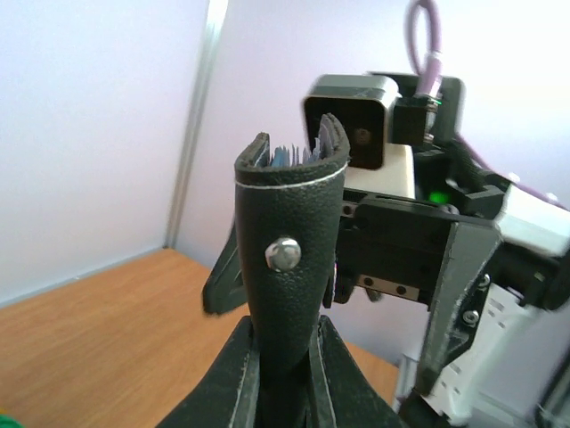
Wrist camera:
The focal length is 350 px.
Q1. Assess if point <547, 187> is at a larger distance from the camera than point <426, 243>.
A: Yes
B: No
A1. A

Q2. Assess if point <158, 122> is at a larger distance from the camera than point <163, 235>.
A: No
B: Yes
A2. A

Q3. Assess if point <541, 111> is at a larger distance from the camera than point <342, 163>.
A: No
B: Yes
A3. B

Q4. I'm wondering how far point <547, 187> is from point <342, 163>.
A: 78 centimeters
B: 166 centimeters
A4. A

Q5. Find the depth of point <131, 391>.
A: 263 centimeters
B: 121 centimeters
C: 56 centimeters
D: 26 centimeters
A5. C

